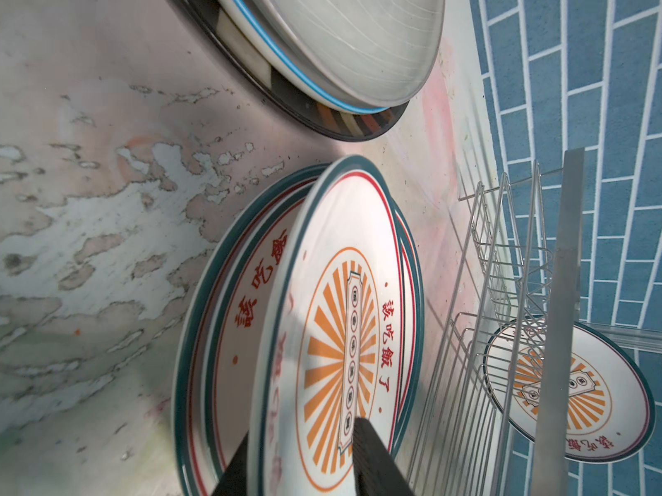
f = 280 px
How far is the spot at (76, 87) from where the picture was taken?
0.088 m
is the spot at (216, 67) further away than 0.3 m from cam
No
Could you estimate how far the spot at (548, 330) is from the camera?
0.209 m
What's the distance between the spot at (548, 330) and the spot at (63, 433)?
0.274 m
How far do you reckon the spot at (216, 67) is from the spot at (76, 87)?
0.055 m
